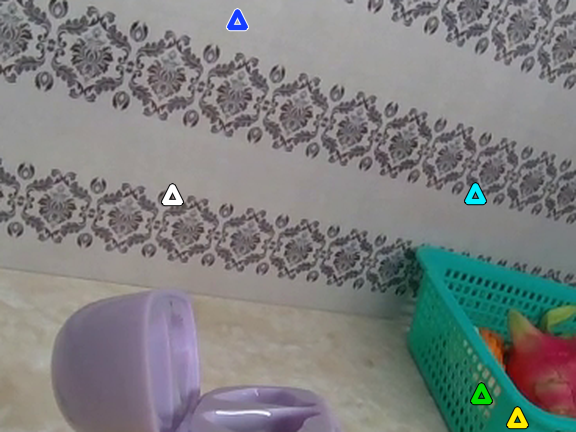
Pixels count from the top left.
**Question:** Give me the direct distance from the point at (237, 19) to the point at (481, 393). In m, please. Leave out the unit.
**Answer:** 0.369

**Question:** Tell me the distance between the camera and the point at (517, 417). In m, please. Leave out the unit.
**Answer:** 0.476

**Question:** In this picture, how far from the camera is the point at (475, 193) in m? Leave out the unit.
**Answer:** 0.674

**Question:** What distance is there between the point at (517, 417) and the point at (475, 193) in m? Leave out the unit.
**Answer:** 0.268

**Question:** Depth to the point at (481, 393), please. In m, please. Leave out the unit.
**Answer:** 0.523

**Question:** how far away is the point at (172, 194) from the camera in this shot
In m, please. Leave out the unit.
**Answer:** 0.556

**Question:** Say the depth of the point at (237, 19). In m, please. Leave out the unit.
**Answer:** 0.501

